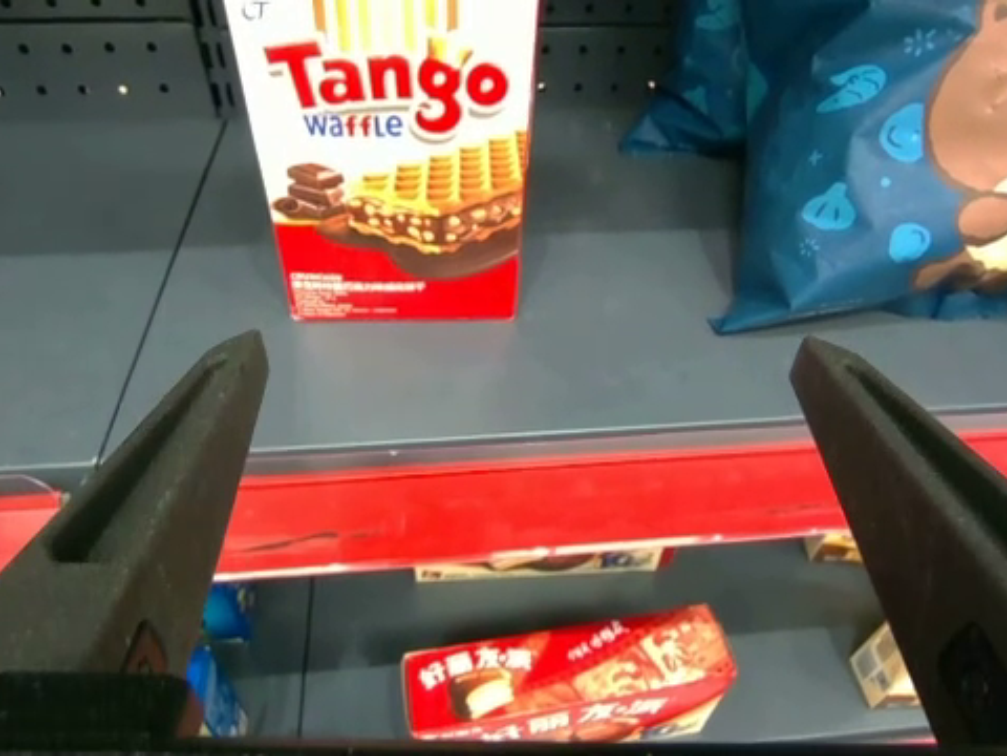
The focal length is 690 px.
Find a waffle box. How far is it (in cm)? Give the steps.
Location: (389, 82)
Edges: (259, 159), (527, 159)
Apparent span = 527 - 259 = 268 px
Real span: about 9.7 cm
Distance from the camera = focal length * real span / apparent span = 690 * 9.7 / 268 = 25.0 cm
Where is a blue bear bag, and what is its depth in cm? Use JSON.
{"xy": [953, 192], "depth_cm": 26.1}
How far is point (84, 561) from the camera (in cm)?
7.6
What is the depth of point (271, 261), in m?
0.329
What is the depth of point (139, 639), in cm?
7.4
